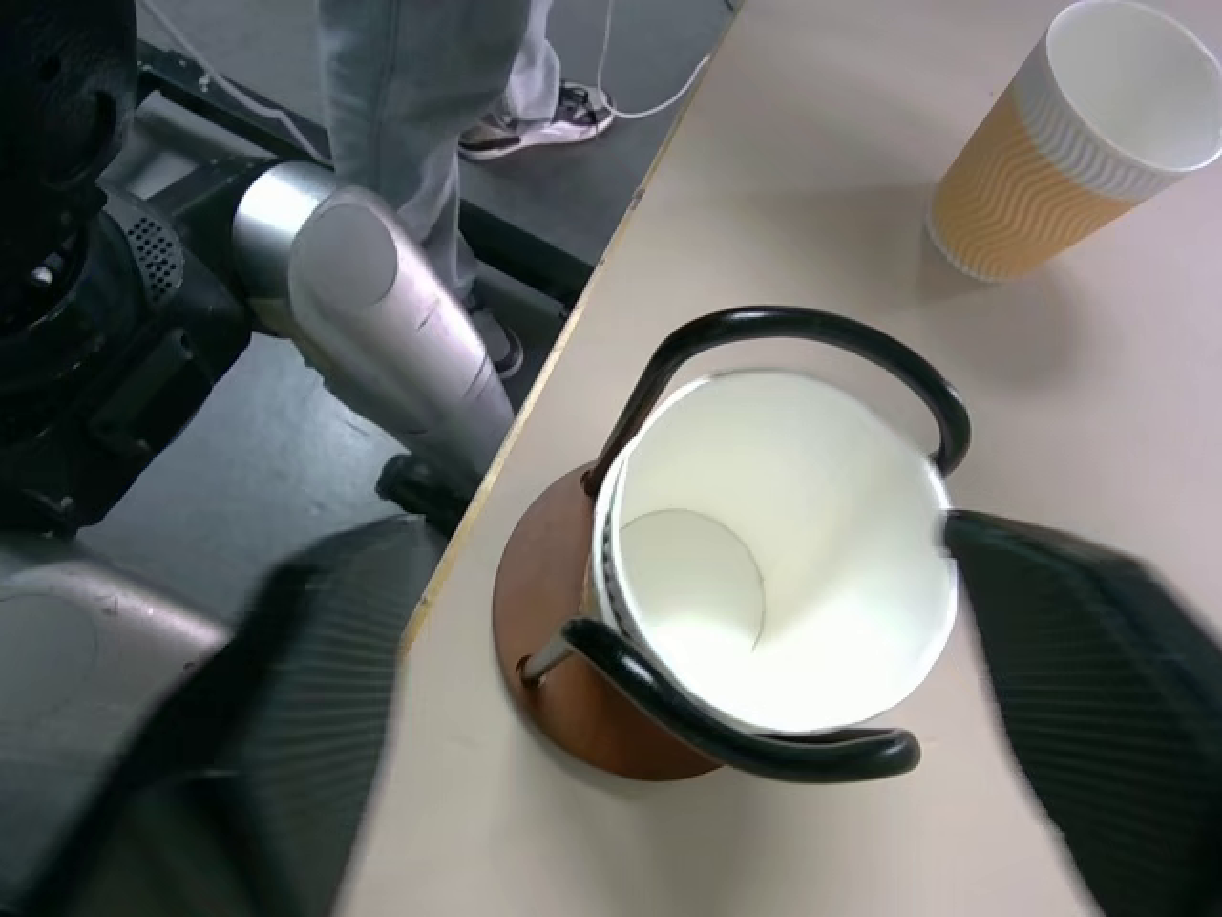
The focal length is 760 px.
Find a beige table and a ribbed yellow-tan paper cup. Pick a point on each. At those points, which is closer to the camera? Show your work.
Beige table: at (804, 191), depth ≈ 32.6 cm
Ribbed yellow-tan paper cup: at (1070, 134), depth ≈ 24.7 cm
Compare the depths: 24.7 < 32.6
Closer to the camera: ribbed yellow-tan paper cup
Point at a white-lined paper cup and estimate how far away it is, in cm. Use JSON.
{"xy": [772, 554], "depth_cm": 24.2}
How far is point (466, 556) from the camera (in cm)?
24.8
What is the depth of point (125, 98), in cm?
24.4
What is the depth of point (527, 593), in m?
0.24
